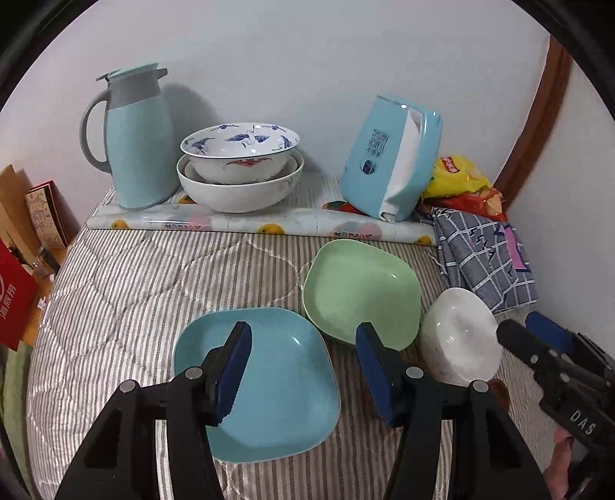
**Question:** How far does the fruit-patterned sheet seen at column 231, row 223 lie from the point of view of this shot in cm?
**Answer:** 31.2 cm

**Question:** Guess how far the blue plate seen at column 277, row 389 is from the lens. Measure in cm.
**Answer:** 20.5 cm

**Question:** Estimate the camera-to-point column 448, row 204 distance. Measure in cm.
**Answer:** 40.6 cm

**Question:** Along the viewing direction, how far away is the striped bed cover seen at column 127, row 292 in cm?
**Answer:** 24.2 cm

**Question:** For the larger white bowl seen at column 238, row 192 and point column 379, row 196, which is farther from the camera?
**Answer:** Point column 379, row 196

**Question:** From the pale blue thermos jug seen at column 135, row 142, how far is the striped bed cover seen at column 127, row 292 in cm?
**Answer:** 21.6 cm

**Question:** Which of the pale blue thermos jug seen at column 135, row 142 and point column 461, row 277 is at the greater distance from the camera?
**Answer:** Point column 461, row 277

